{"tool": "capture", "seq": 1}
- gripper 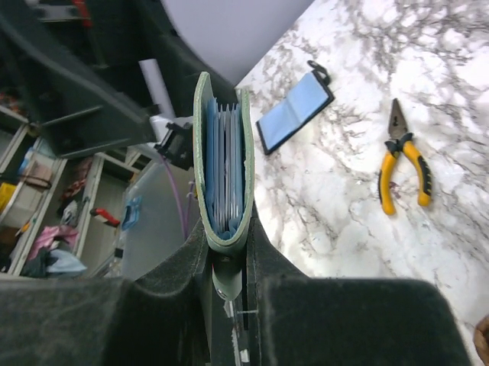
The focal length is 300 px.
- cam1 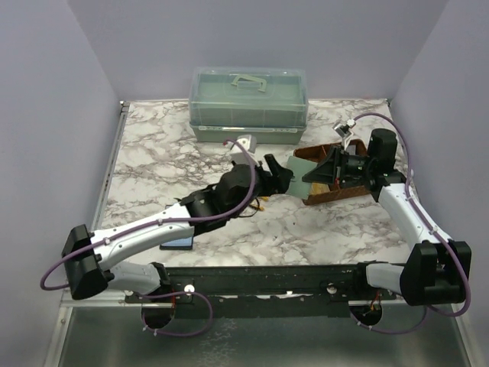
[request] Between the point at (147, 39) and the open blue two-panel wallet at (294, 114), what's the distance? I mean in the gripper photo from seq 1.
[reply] Around 354 mm, point to point.
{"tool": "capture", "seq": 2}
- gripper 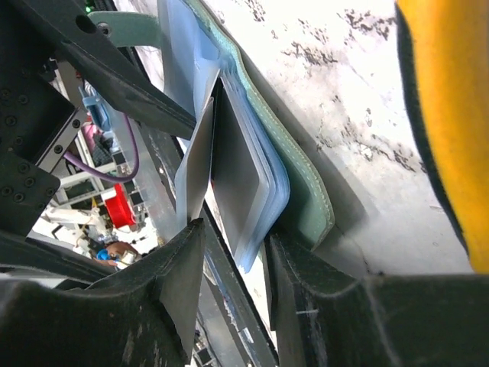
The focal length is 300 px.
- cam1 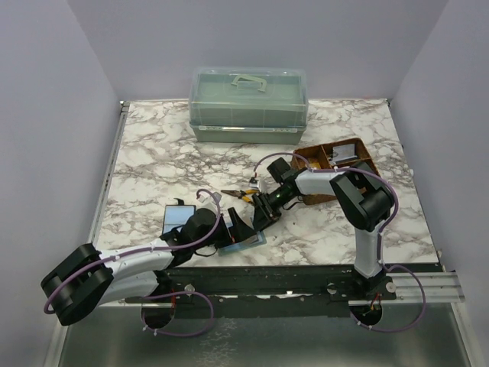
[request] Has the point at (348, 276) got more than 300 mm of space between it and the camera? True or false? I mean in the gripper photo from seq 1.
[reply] True.
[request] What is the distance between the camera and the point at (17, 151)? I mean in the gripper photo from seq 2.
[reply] 169 mm from the camera.
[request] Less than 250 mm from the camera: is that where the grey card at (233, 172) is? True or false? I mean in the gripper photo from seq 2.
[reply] True.
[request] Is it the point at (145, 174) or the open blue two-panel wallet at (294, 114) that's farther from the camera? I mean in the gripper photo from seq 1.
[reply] The point at (145, 174), I'd say.
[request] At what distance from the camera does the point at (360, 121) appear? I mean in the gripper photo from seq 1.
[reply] The depth is 434 mm.
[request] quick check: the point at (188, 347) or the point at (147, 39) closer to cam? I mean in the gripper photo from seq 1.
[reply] The point at (188, 347) sits closer.
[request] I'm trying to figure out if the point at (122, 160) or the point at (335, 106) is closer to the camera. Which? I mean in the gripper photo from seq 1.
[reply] It looks like the point at (335, 106) is nearer.
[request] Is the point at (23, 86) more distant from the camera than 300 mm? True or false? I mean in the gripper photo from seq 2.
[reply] False.
